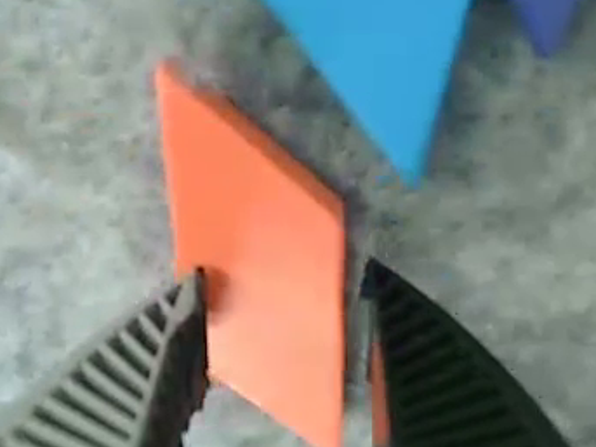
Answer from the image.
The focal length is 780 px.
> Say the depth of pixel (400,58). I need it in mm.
Around 98 millimetres.
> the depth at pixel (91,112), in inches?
Around 4.1 inches.
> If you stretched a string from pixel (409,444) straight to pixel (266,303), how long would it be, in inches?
Around 1.4 inches.
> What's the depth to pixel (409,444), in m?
Around 0.091 metres.
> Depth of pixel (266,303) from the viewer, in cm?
Around 11.8 centimetres.
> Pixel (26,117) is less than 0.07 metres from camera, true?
No.
